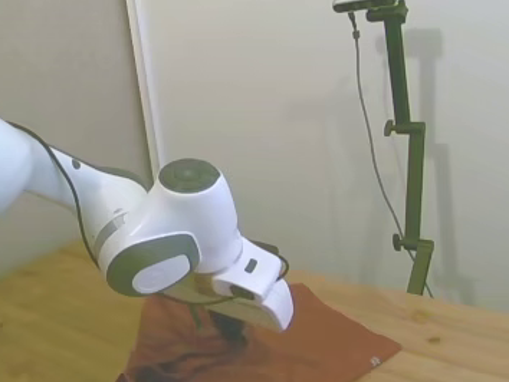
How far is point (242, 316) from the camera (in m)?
0.770
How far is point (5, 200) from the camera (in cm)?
52.5
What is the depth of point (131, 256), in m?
0.626
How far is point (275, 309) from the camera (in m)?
0.710
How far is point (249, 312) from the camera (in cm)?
75.4
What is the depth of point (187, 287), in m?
0.795
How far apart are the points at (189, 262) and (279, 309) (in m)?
0.147
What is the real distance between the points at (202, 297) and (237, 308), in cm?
5.6
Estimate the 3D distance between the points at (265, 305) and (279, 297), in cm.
2.2
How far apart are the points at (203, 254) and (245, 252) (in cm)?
7.3
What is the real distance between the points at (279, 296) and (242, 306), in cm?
6.0
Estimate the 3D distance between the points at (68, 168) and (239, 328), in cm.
34.1
